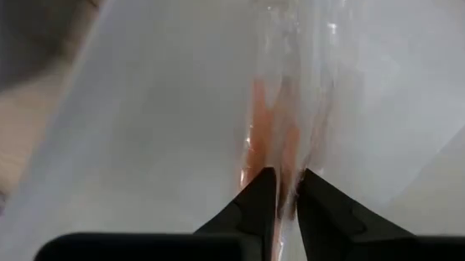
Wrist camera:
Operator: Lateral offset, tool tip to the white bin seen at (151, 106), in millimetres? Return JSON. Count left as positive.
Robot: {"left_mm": 55}
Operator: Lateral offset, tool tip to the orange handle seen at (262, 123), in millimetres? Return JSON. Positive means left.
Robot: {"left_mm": 10}
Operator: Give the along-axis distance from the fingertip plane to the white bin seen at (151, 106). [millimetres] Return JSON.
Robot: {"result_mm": 13}
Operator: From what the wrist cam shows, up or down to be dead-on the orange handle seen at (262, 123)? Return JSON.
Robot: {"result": "up"}
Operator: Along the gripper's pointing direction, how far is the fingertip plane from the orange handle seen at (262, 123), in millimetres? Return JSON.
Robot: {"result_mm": 10}
